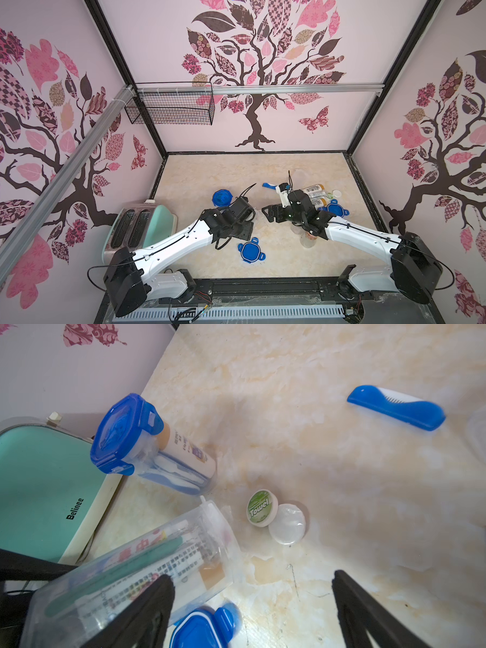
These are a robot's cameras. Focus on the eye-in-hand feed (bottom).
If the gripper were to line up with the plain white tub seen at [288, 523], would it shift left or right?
right

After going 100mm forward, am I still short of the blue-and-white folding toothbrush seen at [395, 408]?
Yes.

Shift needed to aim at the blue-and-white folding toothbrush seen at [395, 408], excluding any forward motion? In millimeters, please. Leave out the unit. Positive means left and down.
-163, -63

